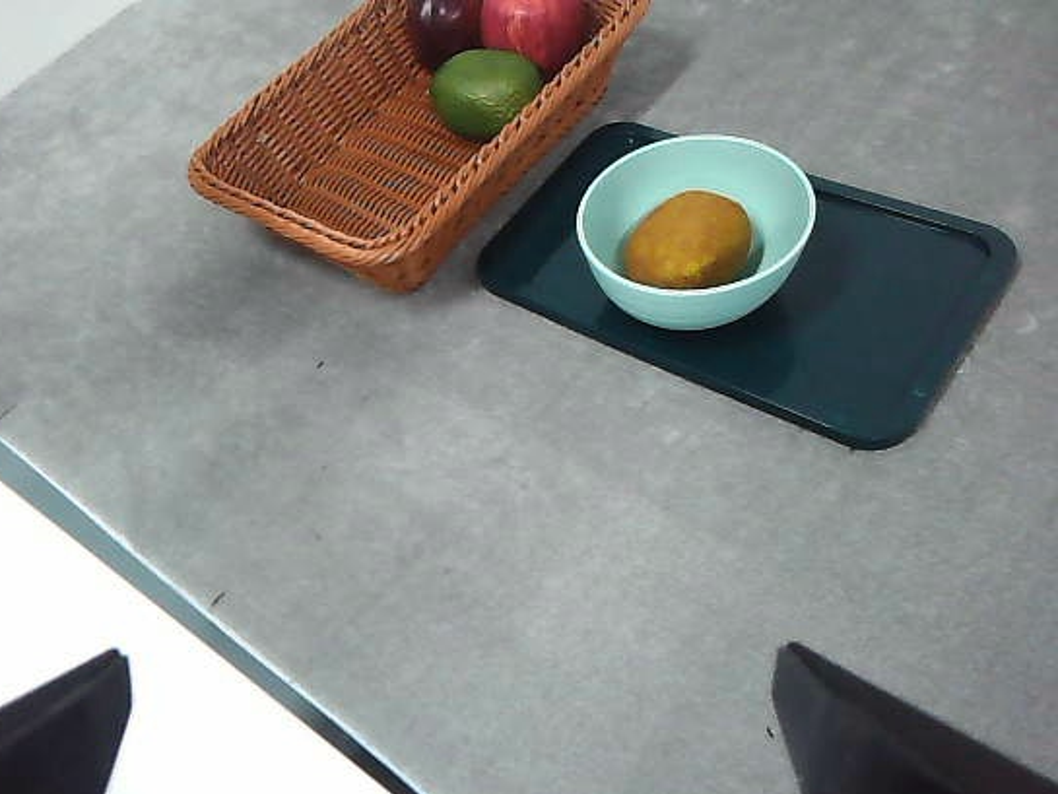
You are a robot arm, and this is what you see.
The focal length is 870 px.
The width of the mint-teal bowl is 12 cm.
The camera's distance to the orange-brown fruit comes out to 46 cm.
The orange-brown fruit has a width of 6 cm.
